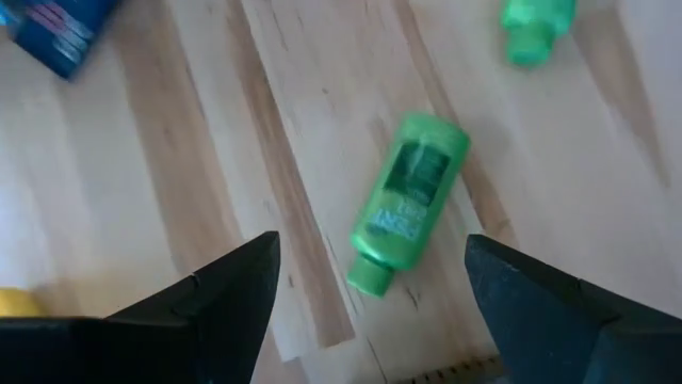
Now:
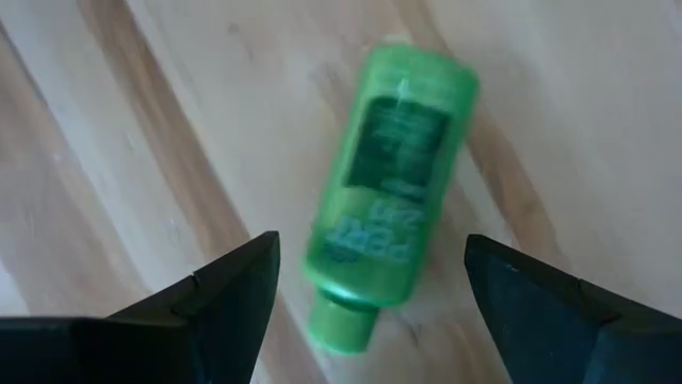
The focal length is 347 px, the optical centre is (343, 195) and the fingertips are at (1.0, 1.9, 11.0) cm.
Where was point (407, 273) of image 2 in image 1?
[415, 248]
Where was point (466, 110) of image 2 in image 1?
[460, 155]
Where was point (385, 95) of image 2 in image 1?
[411, 140]
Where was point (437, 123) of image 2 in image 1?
[442, 160]
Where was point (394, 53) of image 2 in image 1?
[420, 117]
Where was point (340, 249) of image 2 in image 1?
[376, 227]
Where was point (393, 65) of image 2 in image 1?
[419, 124]
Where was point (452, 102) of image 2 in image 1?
[452, 150]
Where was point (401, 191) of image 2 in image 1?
[416, 197]
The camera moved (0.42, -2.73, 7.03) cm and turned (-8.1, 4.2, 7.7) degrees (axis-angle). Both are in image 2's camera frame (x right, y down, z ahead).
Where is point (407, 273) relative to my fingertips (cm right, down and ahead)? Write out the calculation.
In image 1: (415, 248)
Lens distortion: small
Corrected for the turn = (415, 248) rotated by (8.1, -4.2, -7.7) degrees = (391, 190)
Shift in y = 190 - 273 = -83 px
Pixels from centre = 190 - 195 = -5 px
Depth = (focal length * move down - pixels from centre * move ahead) / shift = (347 * (-2.73) - (-5) * 7.03) / (-83) = (-947.31 - (-35.15)) / (-83) = -912.16 / (-83) = 11.0 cm
Right of the camera = (x - centre x) * depth / focal length = (407 - 343) * 11.0 / 347 = 2.0 cm
Down from the camera = (y - centre y) * depth / focal length = (273 - 195) * 11.0 / 347 = 2.5 cm
Offset = (right, down, depth) - fingertips = (2.0, 2.5, 11.0) - (1.0, 1.9, 11.0) = (1.0, 0.6, 0.0) cm
Between the fingers? yes
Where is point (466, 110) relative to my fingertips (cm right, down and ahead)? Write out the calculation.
In image 1: (460, 155)
Lens distortion: small
Corrected for the turn = (460, 155) rotated by (8.1, -4.2, -7.7) degrees = (426, 92)
Shift in x = 426 - 466 = -40 px
Pixels from centre = 426 - 343 = 83 px
Depth = (focal length * move right - pixels from centre * move ahead) / shift = (347 * 0.42 - 83 * 7.03) / (-40) = (145.74 - 583.49) / (-40) = -437.75 / (-40) = 10.9 cm
Right of the camera = (x - centre x) * depth / focal length = (466 - 343) * 10.9 / 347 = 3.9 cm
Down from the camera = (y - centre y) * depth / focal length = (110 - 195) * 10.9 / 347 = -2.7 cm
Offset = (right, down, depth) - fingertips = (3.9, -2.7, 10.9) - (1.0, 1.9, 11.0) = (2.9, -4.6, -0.1) cm
Between the fingers? no
